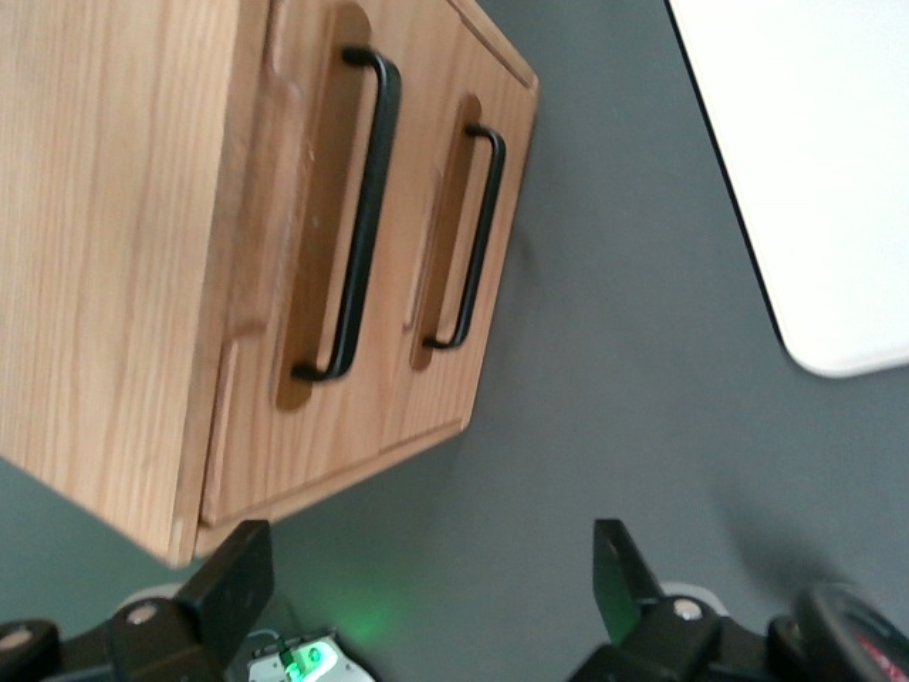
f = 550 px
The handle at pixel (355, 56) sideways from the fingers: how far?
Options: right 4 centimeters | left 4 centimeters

left 4 centimeters

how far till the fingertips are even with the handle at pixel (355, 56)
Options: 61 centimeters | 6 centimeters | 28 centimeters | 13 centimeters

13 centimeters

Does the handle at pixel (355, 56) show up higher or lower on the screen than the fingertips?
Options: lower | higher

higher

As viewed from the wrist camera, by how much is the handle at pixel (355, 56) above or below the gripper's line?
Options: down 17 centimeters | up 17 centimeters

up 17 centimeters

